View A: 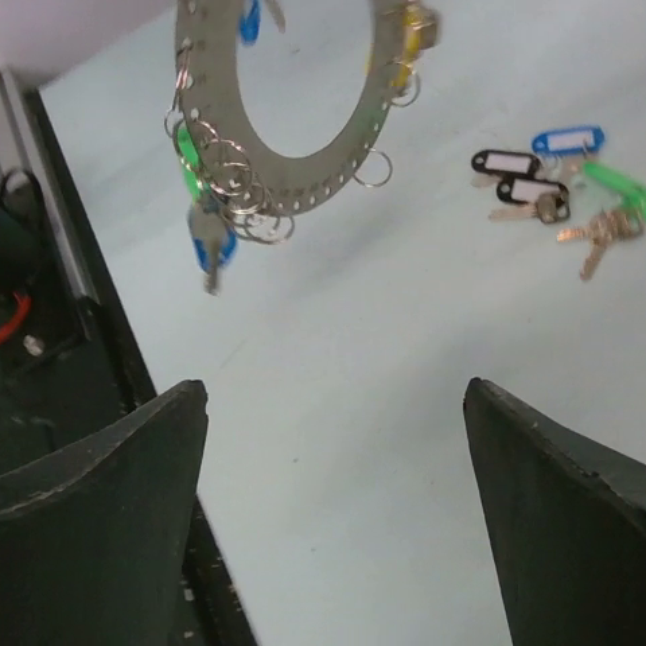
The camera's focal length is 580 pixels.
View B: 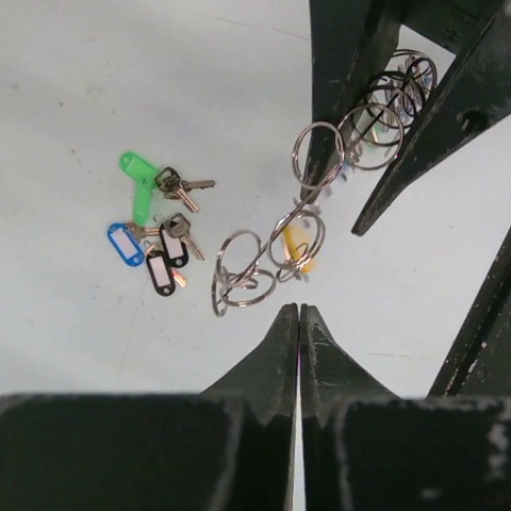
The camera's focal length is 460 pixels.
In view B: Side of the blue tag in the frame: left.
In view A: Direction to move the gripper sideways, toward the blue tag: right.
